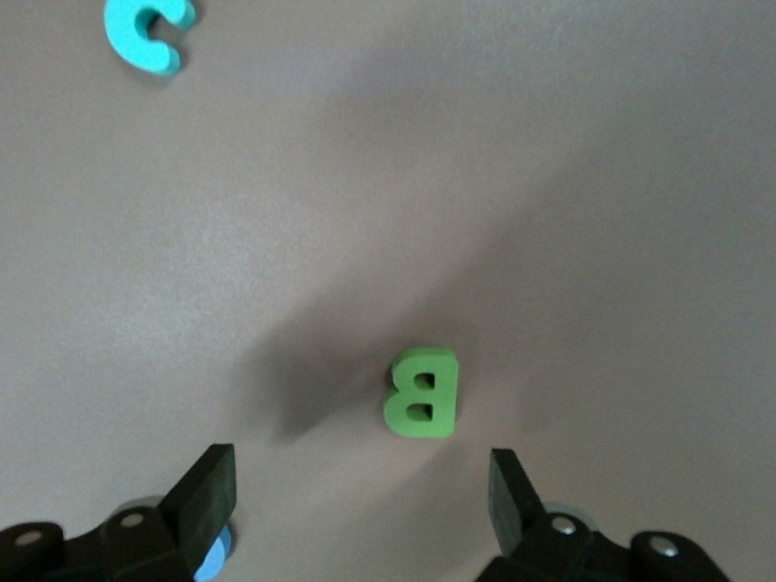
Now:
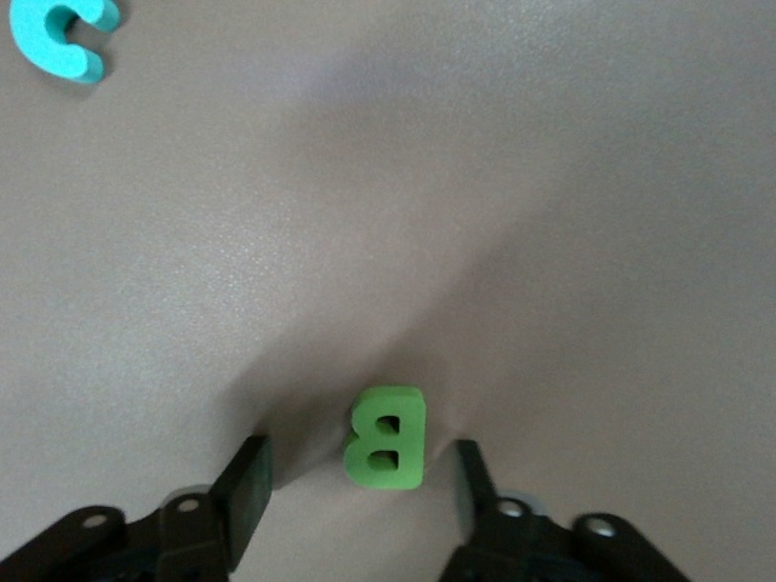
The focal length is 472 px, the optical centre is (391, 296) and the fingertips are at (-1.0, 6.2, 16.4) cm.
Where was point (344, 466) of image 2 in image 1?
[384, 416]
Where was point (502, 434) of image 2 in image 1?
[526, 392]
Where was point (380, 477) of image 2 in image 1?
[416, 426]
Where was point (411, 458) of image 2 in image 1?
[444, 411]
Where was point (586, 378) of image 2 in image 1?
[602, 344]
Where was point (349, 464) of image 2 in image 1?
[389, 415]
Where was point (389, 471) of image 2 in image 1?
[424, 421]
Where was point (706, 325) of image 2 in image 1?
[711, 297]
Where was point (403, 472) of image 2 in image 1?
[436, 422]
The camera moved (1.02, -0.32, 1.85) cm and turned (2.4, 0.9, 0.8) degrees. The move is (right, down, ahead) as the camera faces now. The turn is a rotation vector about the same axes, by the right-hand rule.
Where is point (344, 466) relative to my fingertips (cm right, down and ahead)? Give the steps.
In image 1: (384, 416)
Lens distortion: small
With the camera's turn undone = (384, 416) rotated by (-2.4, -0.9, -0.8) degrees = (378, 437)
Shift in x = 378 − 344 = 34 px
Pixels from centre = 378 − 391 = -13 px
Depth = (focal length × move right − pixels from centre × move ahead) ÷ shift = (472 × 1.02 − (-13) × 1.85) ÷ 34 = (481.44 − (-24.05)) ÷ 34 = 505.49 ÷ 34 = 14.9 cm
Right of the camera = (x − centre x) × depth ÷ focal length = (344 − 391) × 14.9 ÷ 472 = -1.5 cm
Down from the camera = (y − centre y) × depth ÷ focal length = (466 − 296) × 14.9 ÷ 472 = 5.4 cm
From the fingertips = (right, down, depth) − fingertips = (-1.5, 5.4, 14.9) − (-1.0, 6.2, 16.4) = (-0.5, -0.8, -1.5) cm
Between the fingers? yes
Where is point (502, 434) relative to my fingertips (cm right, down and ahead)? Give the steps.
In image 1: (526, 392)
Lens distortion: small
With the camera's turn undone = (526, 392) rotated by (-2.4, -0.9, -0.8) degrees = (521, 410)
Shift in y = 410 − 434 = -24 px
Pixels from centre = 410 − 296 = 114 px
Depth = (focal length × move down − pixels from centre × move ahead) ÷ shift = (472 × (-0.32) − 114 × 1.85) ÷ (-24) = (-151.04 − 210.9) ÷ (-24) = -361.94 ÷ (-24) = 15.1 cm
Right of the camera = (x − centre x) × depth ÷ focal length = (502 − 391) × 15.1 ÷ 472 = 3.6 cm
Down from the camera = (y − centre y) × depth ÷ focal length = (434 − 296) × 15.1 ÷ 472 = 4.4 cm
From the fingertips = (right, down, depth) − fingertips = (3.6, 4.4, 15.1) − (-1.0, 6.2, 16.4) = (4.6, -1.8, -1.3) cm
Between the fingers? maybe
